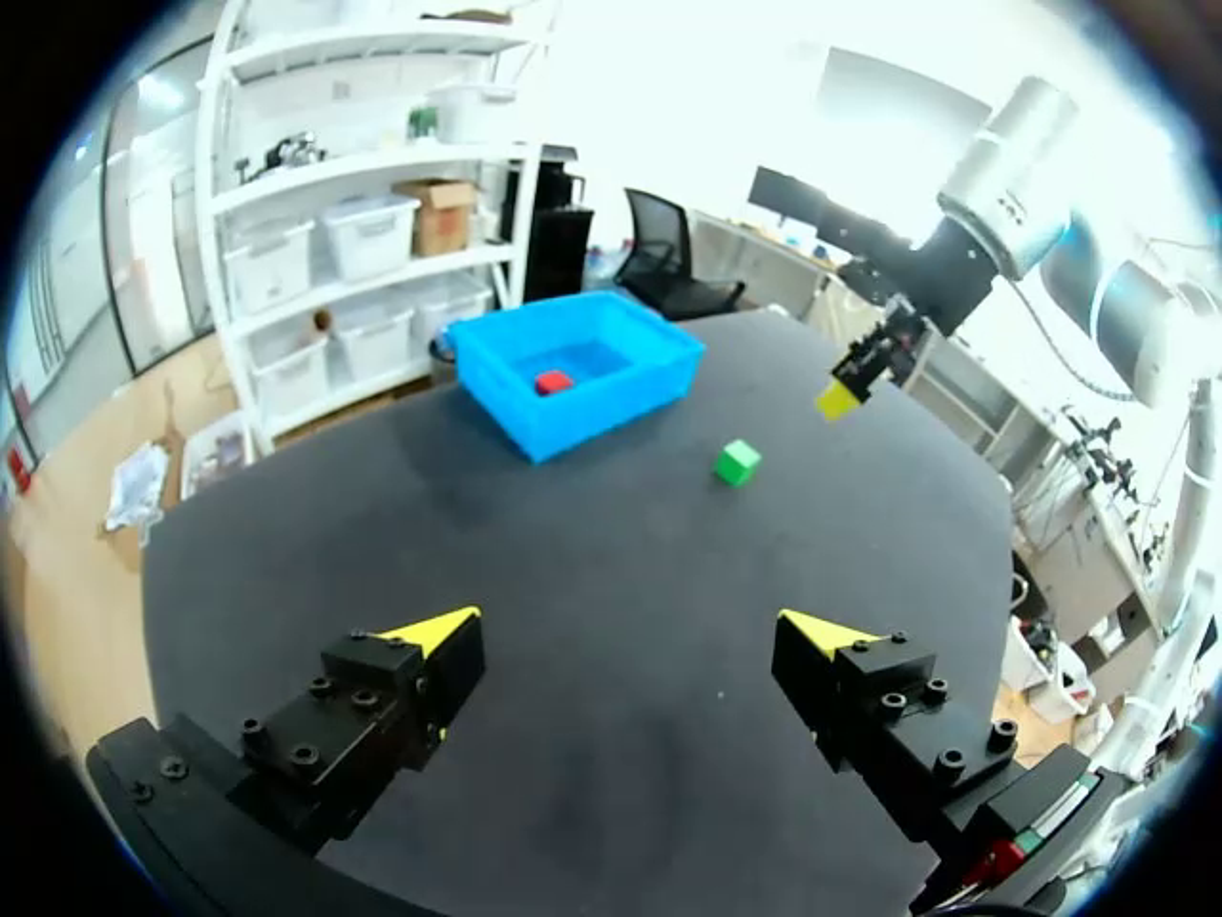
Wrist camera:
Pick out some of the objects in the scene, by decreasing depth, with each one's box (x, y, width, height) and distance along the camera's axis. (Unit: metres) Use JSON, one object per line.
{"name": "computer monitor", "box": [748, 166, 79, 59], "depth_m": 2.534}
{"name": "black office chair", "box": [615, 189, 130, 132], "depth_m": 1.662}
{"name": "white plastic storage box", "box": [405, 273, 88, 79], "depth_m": 1.346}
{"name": "white metal shelf", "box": [263, 346, 167, 91], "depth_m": 1.169}
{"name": "white plastic storage box", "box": [332, 288, 84, 92], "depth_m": 1.130}
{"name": "cardboard box", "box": [393, 180, 84, 76], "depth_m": 1.048}
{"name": "white metal shelf", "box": [229, 243, 285, 93], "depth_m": 0.889}
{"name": "white plastic storage box", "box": [323, 195, 97, 86], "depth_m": 0.867}
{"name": "blue plastic bin", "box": [449, 290, 256, 172], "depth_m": 0.509}
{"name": "red cube", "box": [535, 371, 38, 24], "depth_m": 0.392}
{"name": "green cube", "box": [714, 439, 48, 48], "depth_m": 0.373}

